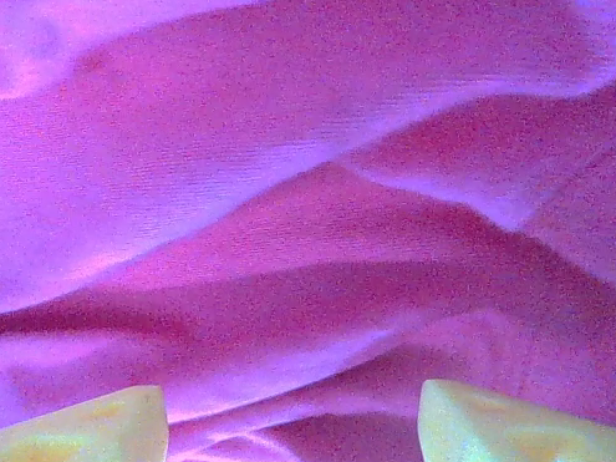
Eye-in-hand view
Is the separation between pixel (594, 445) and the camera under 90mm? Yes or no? Yes.
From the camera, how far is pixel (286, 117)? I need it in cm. ~10.2cm.
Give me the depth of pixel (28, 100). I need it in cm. ~11.9cm.
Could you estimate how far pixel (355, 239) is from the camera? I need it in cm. ~11.5cm.
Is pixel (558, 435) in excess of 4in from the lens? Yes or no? No.
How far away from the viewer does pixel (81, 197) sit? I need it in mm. ~123mm.
